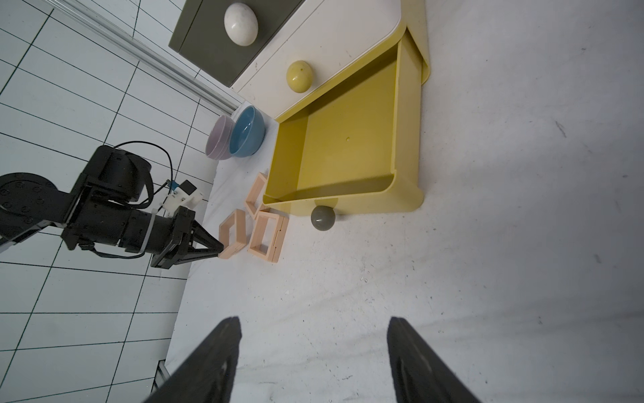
Which of these two is further from the camera: pixel x=175, y=141, pixel x=580, y=101?

pixel x=175, y=141

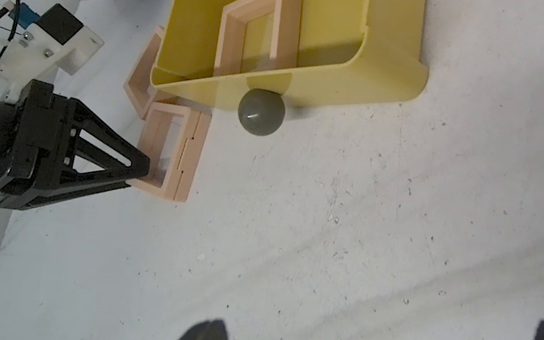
Which of these two is further from the camera: pixel x=164, y=75, pixel x=310, y=338?

pixel x=164, y=75

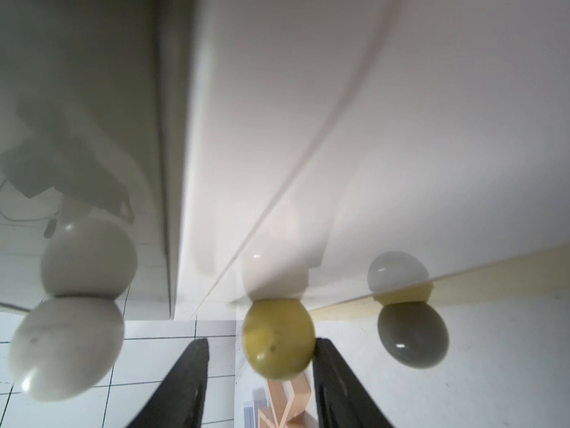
Which of these two is further from the camera: pixel x=57, y=299, pixel x=339, y=320?

pixel x=339, y=320

